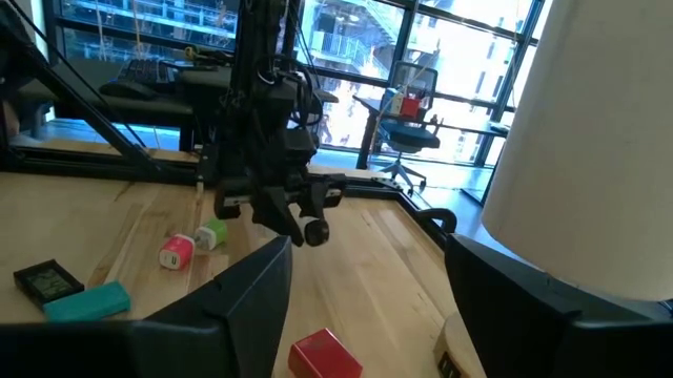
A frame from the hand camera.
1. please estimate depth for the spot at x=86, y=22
2849 millimetres
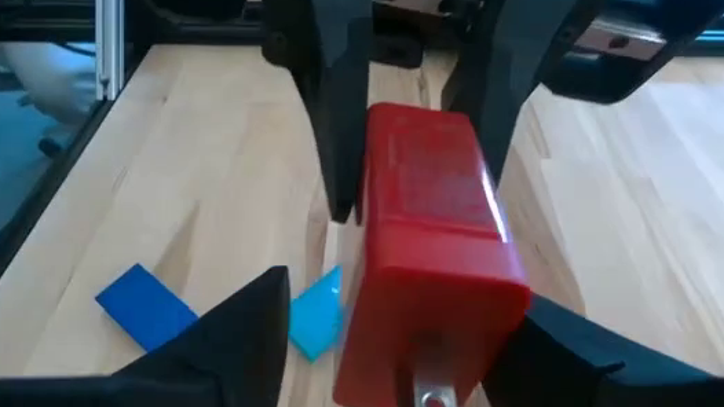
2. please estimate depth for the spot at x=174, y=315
269 millimetres
